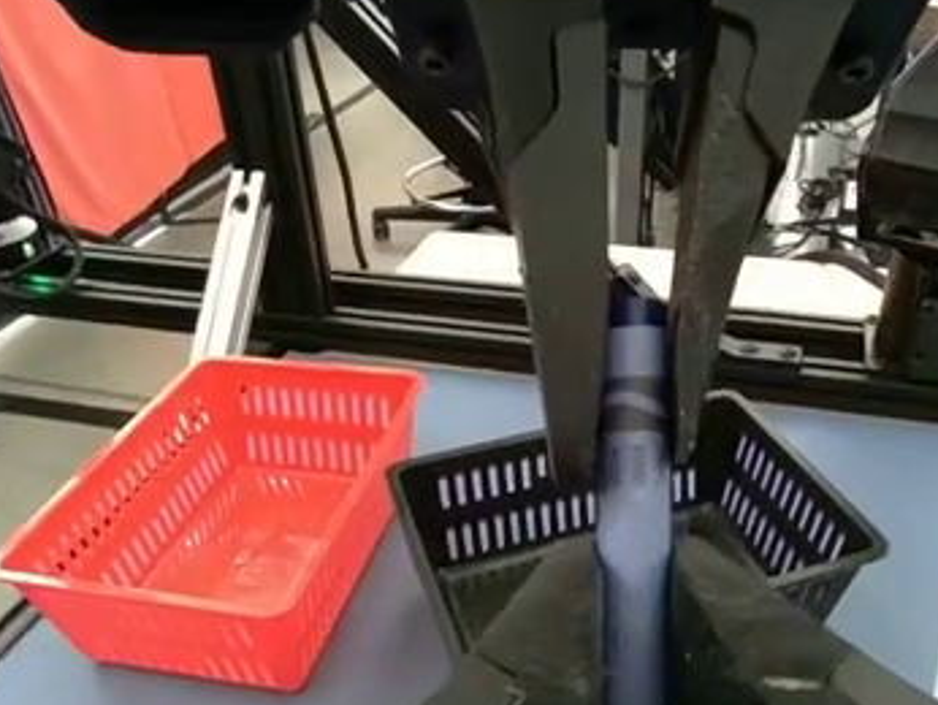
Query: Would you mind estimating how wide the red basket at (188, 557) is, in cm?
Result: The red basket at (188, 557): about 12.0 cm.
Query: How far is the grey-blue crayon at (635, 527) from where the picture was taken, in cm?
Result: Maybe 10.2 cm.
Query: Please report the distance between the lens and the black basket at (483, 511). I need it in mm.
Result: The camera is 366 mm from the black basket at (483, 511).
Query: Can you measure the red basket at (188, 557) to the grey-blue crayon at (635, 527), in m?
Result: Roughly 0.334 m in a straight line.
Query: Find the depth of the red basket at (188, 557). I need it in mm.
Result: It's 389 mm away.
